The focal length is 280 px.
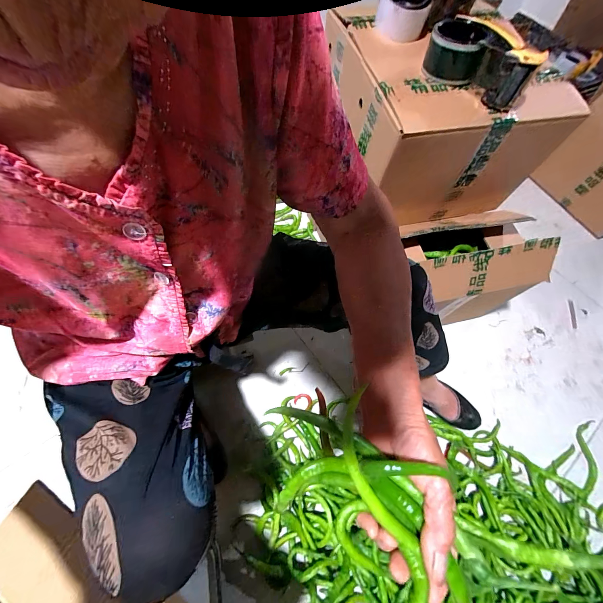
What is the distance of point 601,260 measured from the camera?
38.83 inches

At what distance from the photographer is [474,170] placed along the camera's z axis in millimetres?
527

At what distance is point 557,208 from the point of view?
103.5cm

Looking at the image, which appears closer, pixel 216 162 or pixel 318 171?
pixel 216 162

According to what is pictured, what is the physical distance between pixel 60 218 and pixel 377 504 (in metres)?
0.33

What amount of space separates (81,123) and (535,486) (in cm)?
97.8

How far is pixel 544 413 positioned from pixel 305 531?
2.226 ft

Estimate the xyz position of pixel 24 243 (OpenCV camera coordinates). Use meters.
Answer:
(-0.196, -0.041, 0.199)

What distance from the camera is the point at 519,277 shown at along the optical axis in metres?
0.68

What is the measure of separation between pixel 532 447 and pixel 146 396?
33.84 inches

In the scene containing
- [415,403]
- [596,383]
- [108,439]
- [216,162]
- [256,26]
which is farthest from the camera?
[596,383]

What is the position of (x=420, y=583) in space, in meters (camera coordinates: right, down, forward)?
(0.094, 0.223, 0.221)

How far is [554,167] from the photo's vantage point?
103.2 centimetres

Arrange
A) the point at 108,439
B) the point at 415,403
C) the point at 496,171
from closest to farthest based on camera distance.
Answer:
the point at 415,403 → the point at 108,439 → the point at 496,171

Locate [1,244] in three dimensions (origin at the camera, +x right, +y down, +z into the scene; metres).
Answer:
(-0.204, -0.038, 0.190)

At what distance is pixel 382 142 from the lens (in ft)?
1.53

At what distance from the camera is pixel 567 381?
77.3 cm

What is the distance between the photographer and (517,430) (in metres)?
0.69

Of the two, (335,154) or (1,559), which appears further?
(1,559)

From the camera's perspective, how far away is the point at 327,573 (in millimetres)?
552

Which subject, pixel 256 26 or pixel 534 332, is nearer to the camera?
pixel 256 26

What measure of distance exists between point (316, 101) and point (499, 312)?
86.5cm

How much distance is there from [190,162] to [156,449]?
11.11 inches
